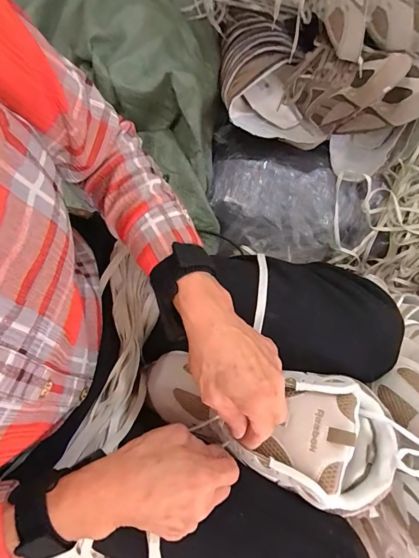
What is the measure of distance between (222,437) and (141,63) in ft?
2.22

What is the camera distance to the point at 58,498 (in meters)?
0.25

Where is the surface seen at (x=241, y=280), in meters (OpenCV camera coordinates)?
(0.036, 0.001, 0.405)

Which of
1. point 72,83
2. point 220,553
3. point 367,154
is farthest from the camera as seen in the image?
point 367,154

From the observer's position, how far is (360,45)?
55.3cm

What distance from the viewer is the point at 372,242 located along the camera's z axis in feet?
2.46

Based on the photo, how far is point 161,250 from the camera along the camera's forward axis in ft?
0.94

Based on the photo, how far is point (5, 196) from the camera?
18.5 cm

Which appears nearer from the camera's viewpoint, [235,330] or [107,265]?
[235,330]

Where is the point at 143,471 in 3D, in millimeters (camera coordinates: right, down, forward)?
(-48, 141, 259)

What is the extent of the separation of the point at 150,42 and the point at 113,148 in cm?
53.5

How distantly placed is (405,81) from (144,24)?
50.4 cm

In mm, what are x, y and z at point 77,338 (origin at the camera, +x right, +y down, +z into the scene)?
(-116, 53, 313)

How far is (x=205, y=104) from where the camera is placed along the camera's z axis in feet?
2.36

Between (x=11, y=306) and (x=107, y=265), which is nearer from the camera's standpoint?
(x=11, y=306)

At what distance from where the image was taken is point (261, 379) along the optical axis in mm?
269

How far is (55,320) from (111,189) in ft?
0.43

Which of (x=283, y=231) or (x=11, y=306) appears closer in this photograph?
(x=11, y=306)

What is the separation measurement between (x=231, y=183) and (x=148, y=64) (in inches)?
10.75

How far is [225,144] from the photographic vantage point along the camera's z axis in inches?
30.08

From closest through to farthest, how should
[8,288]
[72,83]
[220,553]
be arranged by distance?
[8,288] → [72,83] → [220,553]

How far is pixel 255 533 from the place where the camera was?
0.29m

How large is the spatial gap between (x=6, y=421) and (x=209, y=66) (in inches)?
28.43
